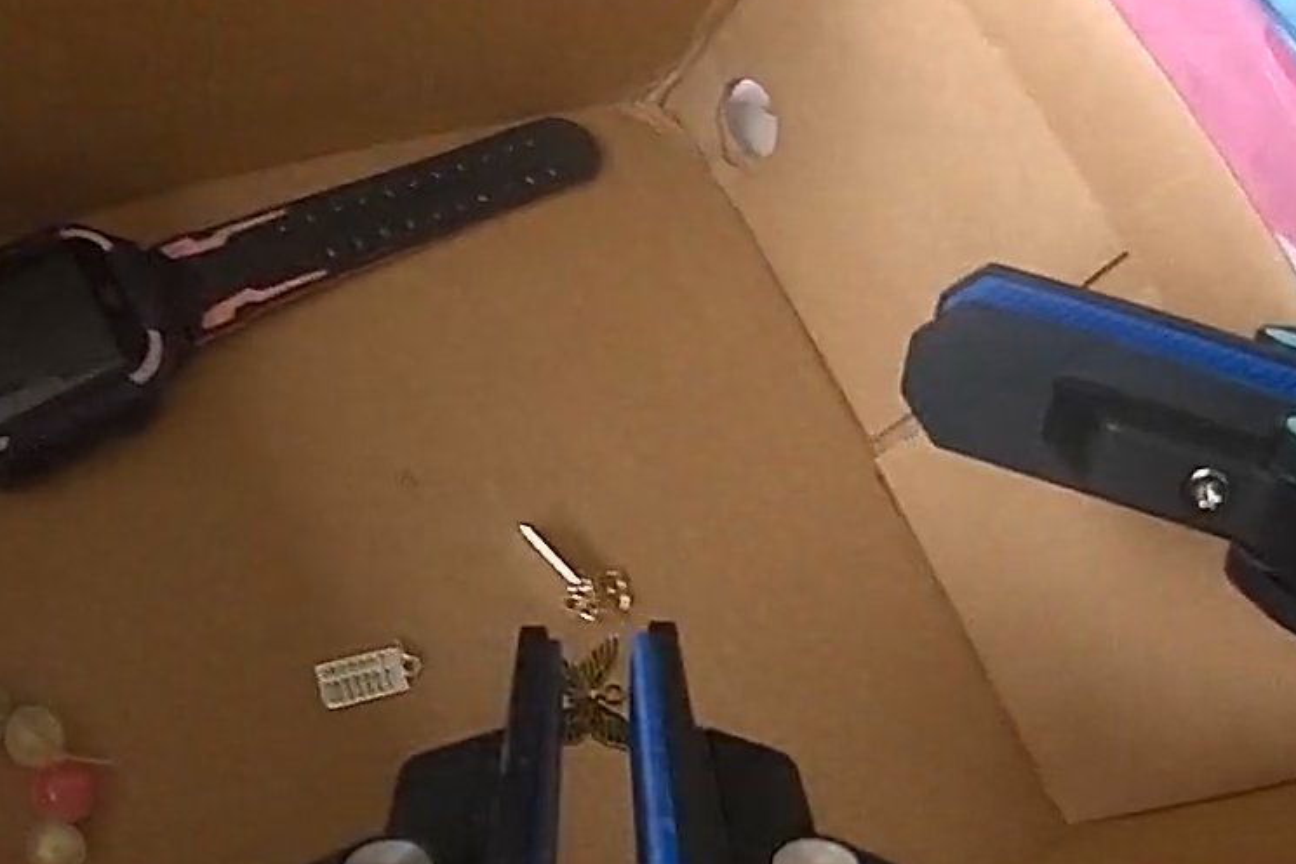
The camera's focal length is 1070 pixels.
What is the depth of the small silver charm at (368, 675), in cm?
18.8
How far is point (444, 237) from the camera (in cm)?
22.4
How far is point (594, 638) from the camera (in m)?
0.198
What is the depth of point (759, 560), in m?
0.220
